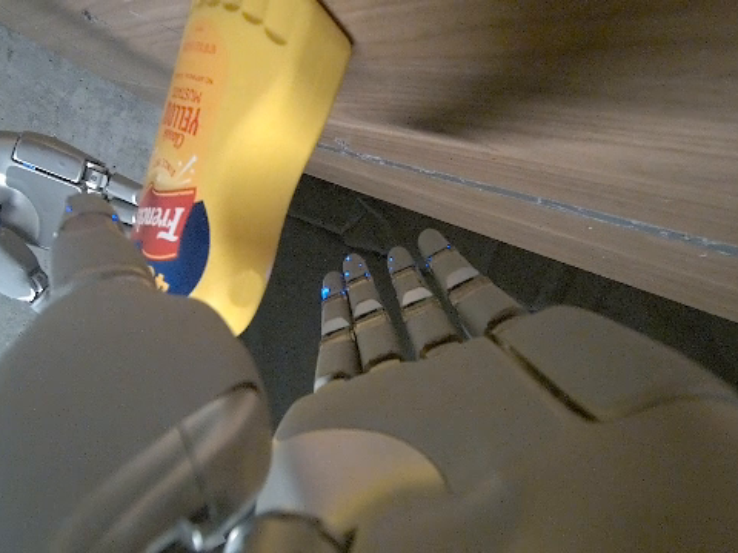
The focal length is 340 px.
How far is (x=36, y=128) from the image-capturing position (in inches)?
23.68

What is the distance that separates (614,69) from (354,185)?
51.0 cm

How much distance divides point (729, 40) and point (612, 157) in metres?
0.07

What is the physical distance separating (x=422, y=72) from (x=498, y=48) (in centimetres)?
4.1

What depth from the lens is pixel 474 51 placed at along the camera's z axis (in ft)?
0.41

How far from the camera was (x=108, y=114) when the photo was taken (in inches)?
26.68

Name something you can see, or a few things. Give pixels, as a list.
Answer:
- bottle (242, 146)

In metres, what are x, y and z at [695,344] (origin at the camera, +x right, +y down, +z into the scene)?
(0.353, 0.069, 0.411)

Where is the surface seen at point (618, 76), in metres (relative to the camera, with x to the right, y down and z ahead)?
(0.074, -0.055, 0.112)

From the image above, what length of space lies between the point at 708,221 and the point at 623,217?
4.3 centimetres

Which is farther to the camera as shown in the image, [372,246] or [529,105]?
[372,246]

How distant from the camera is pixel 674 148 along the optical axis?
0.14 m

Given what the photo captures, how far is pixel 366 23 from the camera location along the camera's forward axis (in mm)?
133

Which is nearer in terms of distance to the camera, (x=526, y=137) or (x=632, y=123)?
(x=632, y=123)

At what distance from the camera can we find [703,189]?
158 millimetres

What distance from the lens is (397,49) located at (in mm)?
143

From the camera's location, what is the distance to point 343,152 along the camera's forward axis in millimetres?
379

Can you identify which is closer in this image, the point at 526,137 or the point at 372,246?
the point at 526,137
